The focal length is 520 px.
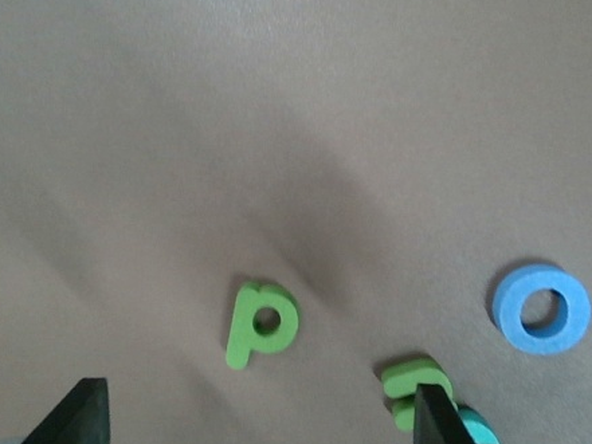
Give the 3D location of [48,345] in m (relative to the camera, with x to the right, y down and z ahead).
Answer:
(-0.098, 0.049, 0.207)

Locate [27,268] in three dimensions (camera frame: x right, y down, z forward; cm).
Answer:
(-10.4, 1.8, 20.2)

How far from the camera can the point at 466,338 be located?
0.199 m

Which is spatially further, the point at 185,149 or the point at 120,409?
the point at 120,409

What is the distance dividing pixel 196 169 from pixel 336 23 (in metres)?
0.072

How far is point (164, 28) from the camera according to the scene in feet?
0.598

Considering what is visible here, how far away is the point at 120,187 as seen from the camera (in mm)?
194

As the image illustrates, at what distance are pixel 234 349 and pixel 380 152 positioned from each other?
0.091m

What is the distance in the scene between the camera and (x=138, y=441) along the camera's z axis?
0.214 meters

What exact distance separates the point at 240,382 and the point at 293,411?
0.078 ft

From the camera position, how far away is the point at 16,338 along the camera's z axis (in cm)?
20.7

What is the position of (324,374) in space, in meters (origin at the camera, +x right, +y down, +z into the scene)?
(0.011, 0.060, 0.204)

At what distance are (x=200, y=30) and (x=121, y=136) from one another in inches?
1.89

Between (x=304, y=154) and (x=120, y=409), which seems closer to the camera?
(x=304, y=154)

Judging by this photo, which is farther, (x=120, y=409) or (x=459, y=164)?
(x=120, y=409)

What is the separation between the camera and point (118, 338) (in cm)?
20.5

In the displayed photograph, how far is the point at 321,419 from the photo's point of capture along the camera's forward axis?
208 millimetres

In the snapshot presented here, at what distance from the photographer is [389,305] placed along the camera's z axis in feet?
0.648

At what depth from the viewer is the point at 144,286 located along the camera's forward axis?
0.659ft

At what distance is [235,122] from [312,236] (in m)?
0.050

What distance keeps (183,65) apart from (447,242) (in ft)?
0.379
